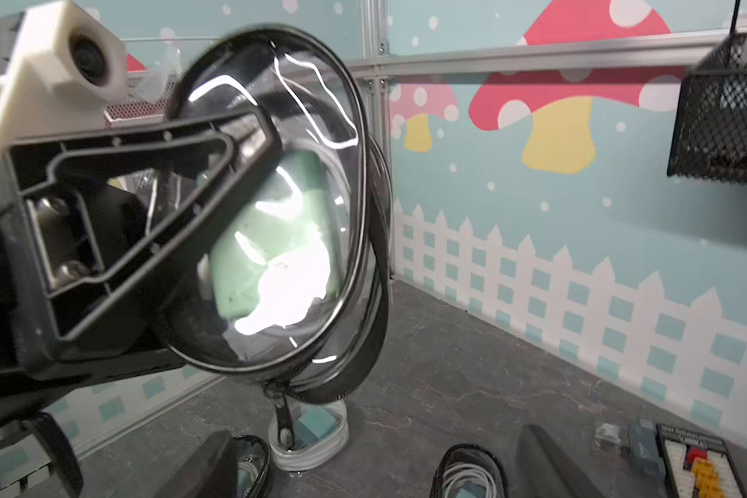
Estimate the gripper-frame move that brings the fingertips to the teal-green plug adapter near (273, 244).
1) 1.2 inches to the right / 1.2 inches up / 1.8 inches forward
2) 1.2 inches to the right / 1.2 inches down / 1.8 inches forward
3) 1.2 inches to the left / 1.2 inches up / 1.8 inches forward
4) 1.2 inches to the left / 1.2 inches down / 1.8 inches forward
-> 3) 1.2 inches to the left / 1.2 inches up / 1.8 inches forward
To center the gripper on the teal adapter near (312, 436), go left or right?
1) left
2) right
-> 1) left
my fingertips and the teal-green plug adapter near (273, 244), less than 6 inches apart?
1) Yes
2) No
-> 1) Yes
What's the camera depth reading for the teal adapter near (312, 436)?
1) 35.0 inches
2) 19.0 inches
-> 2) 19.0 inches
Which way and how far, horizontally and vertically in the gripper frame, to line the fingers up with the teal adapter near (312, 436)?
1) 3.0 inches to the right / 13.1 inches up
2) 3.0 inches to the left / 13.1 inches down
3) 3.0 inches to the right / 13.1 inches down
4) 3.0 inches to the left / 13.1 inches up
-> 2) 3.0 inches to the left / 13.1 inches down
